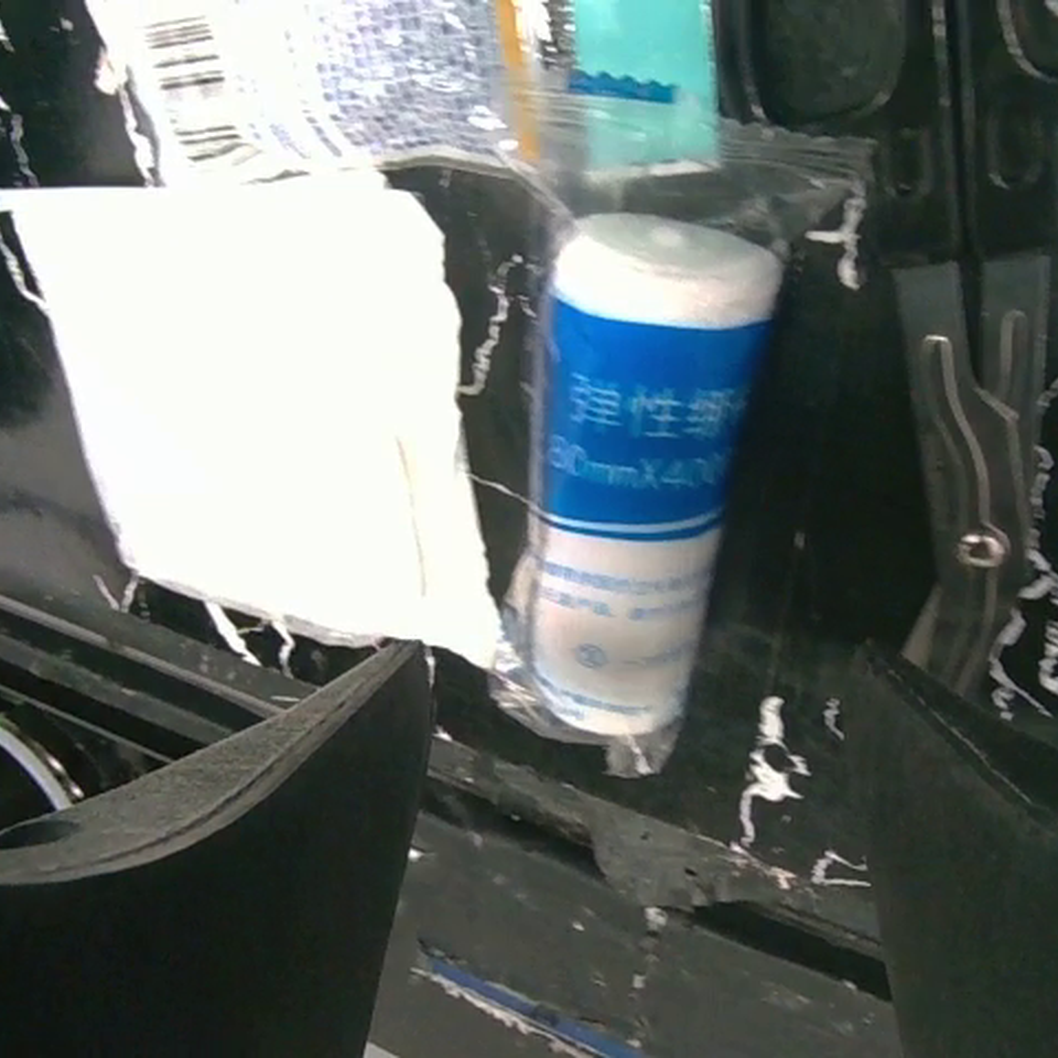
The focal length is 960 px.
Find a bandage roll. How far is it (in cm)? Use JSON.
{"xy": [651, 486], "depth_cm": 13.6}
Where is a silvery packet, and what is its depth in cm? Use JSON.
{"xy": [307, 67], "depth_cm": 14.2}
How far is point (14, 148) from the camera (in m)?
0.193
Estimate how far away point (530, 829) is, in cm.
24.2
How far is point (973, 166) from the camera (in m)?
0.124
